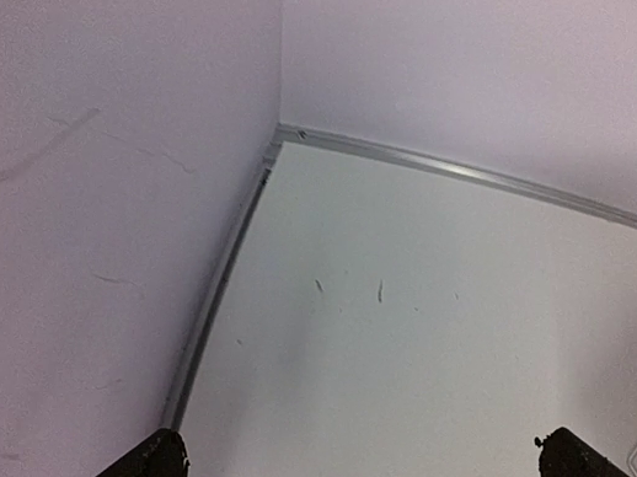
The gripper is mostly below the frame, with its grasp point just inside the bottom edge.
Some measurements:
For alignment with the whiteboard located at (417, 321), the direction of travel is right.
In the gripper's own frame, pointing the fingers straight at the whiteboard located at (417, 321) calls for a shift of 1.9 inches right and 6.3 inches down.
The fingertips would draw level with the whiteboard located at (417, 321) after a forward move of 10.9 inches.
